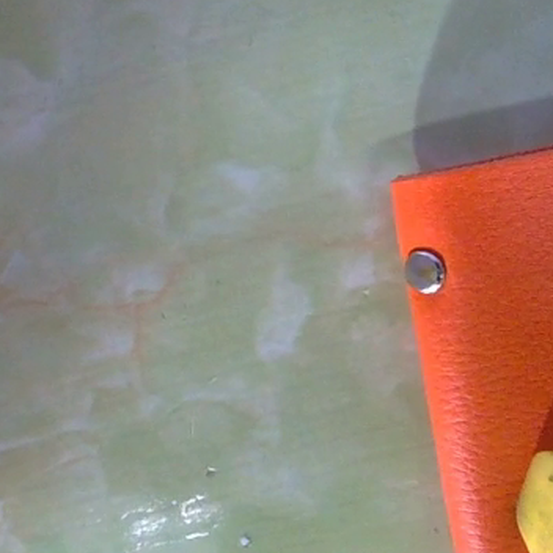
planar fingertip move to the metal snap stud located at x=424, y=266: 0.03 m right, 0.03 m up
the metal snap stud located at x=424, y=266 approach depth from the fingertips: 0.01 m
